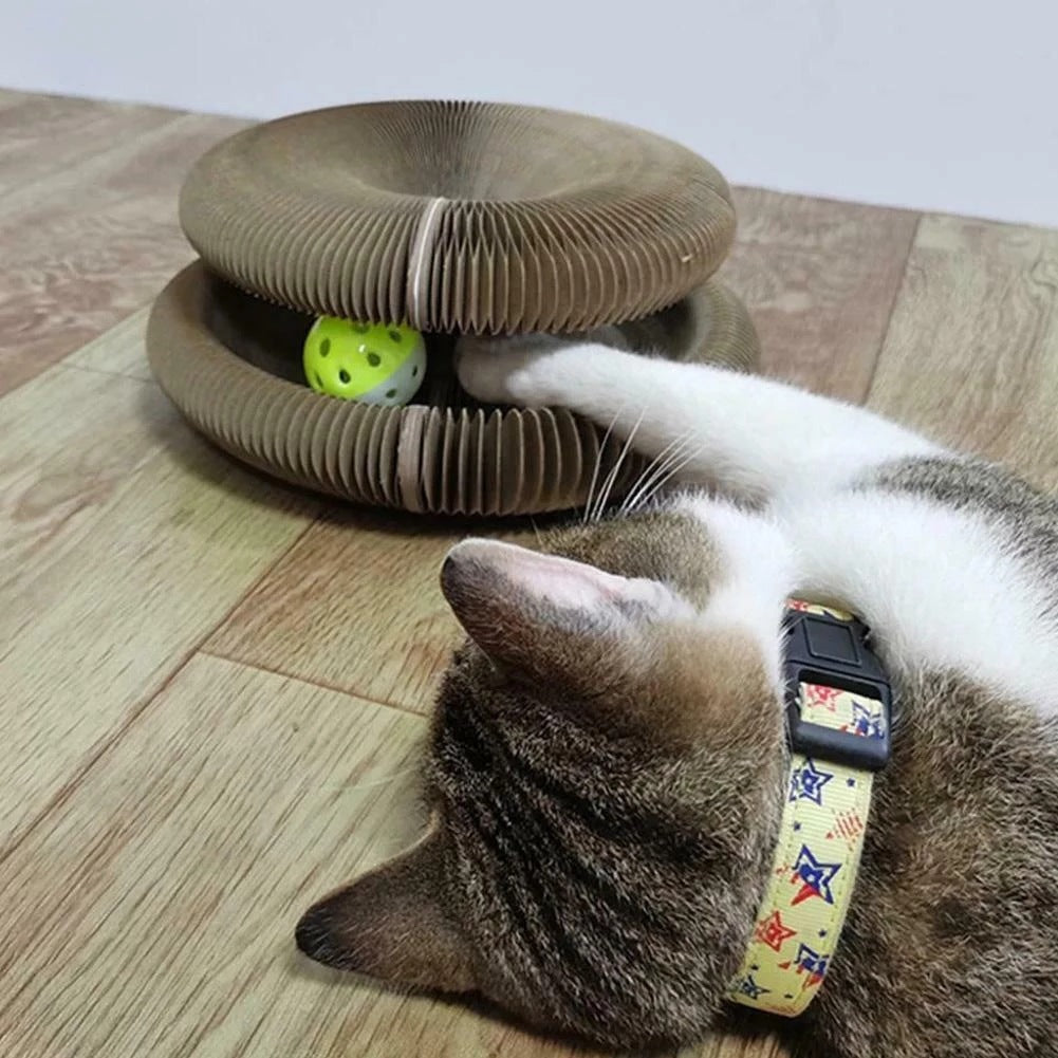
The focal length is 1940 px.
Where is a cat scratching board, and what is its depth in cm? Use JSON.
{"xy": [439, 276], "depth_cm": 66.9}
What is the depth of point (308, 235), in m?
0.681
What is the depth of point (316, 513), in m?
0.733
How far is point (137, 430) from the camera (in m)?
0.784
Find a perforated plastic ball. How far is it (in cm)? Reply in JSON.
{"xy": [364, 360], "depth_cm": 70.4}
